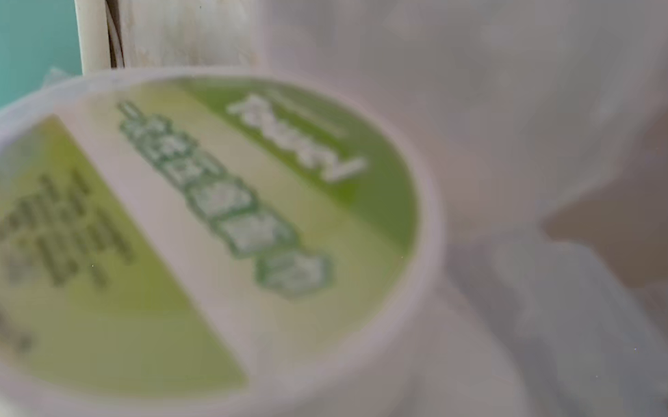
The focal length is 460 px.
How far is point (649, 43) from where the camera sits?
3.74 inches

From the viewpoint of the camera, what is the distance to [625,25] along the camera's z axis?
0.318 ft

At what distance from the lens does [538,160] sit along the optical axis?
0.378 ft

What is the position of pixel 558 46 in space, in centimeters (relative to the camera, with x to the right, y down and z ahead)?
(4.4, -3.1, 10.6)

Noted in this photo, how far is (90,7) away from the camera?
0.368 m

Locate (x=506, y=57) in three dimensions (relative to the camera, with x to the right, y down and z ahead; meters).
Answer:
(0.037, -0.033, 0.115)

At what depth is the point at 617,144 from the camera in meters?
0.103

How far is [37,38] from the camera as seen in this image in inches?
13.98

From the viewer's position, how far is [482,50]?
0.119 metres

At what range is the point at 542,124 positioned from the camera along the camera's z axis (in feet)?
0.369

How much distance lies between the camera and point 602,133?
104 millimetres
